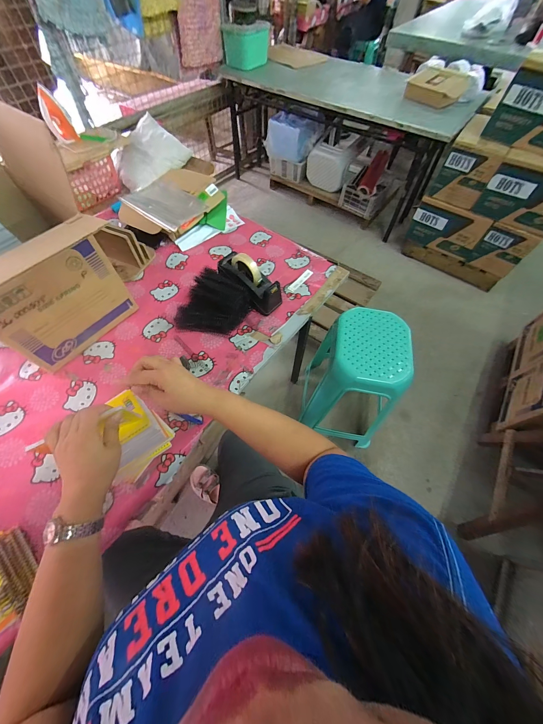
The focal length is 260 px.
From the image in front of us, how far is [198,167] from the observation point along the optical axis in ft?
5.248

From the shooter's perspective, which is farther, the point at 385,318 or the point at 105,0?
the point at 105,0

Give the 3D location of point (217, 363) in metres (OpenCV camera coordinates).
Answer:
(-0.146, 0.005, 0.718)

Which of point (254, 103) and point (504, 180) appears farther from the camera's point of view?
point (254, 103)

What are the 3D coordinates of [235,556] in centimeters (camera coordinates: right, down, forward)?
(-3.7, 20.0, 27.3)

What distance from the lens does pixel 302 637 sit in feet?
0.577

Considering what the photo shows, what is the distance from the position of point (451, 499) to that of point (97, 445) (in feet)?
4.807

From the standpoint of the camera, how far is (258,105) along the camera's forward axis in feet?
6.871

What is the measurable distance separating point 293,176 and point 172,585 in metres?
2.526

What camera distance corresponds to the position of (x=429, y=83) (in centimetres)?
150.3

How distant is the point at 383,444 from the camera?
1.313 meters

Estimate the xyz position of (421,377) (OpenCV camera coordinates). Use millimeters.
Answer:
(910, 93, 1607)

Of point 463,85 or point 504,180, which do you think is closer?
point 504,180

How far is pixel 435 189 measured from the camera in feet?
5.026

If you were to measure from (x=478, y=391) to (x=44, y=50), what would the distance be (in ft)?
8.936

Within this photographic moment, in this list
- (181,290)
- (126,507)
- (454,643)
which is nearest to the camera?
(454,643)

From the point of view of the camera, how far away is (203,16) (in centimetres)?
157.9

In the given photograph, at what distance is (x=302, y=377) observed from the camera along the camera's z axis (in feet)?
4.723

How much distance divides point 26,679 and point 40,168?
79.5cm

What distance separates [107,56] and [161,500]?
7.519ft

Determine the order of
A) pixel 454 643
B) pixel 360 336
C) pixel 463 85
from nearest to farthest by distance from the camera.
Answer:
1. pixel 454 643
2. pixel 360 336
3. pixel 463 85

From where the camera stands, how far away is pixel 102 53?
1413 millimetres

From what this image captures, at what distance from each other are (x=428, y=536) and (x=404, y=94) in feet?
7.574
